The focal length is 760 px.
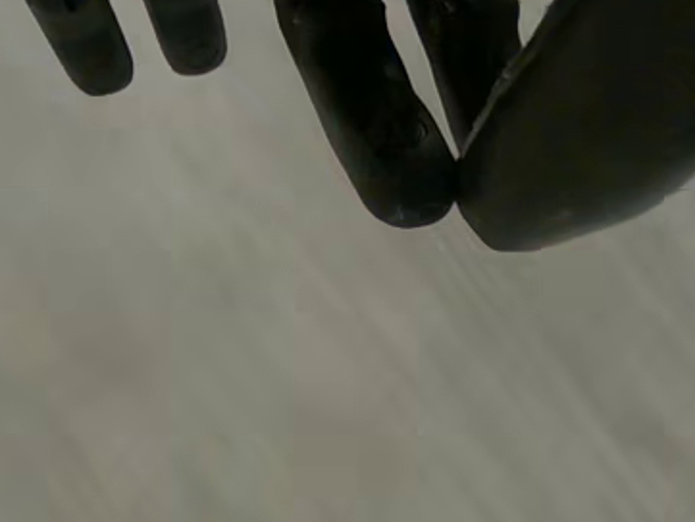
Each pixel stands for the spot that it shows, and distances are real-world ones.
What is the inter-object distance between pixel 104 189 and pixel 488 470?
359mm

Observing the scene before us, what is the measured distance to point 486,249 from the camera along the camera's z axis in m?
0.600

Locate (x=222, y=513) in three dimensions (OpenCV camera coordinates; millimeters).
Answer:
(-90, 184, 555)

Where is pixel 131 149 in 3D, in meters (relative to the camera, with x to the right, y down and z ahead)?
(-0.158, -0.082, 0.581)

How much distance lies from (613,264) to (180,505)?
0.387 metres

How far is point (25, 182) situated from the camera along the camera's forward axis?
22.43 inches

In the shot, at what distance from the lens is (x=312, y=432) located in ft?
1.865

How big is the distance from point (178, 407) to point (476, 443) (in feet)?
0.746

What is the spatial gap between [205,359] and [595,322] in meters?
0.311

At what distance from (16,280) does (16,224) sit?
0.040 meters

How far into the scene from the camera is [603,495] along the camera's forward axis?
1.920 feet

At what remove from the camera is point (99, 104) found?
0.583 metres

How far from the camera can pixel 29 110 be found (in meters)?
0.577

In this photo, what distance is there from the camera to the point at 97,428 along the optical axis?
55.4 centimetres

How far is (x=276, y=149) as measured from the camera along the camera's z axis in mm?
593

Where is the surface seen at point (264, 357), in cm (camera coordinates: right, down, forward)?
(-6.1, 7.2, 57.2)

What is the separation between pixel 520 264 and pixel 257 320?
0.213 metres

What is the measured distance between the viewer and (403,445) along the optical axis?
22.61 inches
